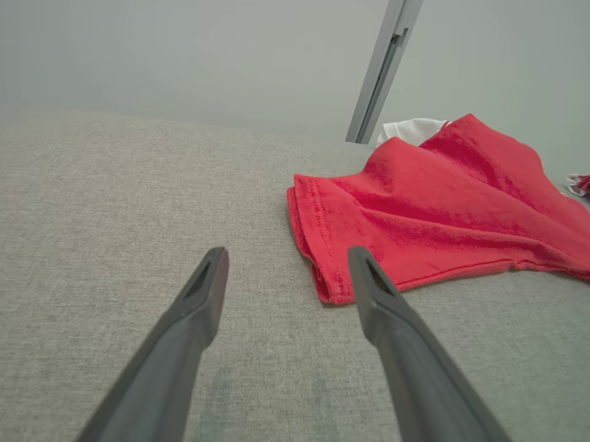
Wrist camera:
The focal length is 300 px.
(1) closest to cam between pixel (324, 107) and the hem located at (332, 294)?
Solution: hem located at (332, 294)
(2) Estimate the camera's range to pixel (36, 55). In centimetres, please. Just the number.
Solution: 55.8
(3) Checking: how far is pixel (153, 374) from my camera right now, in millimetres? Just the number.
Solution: 61
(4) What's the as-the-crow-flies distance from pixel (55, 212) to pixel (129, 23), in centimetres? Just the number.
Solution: 51.2
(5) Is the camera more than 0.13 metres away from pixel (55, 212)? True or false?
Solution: true
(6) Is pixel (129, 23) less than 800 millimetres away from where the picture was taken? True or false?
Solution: true
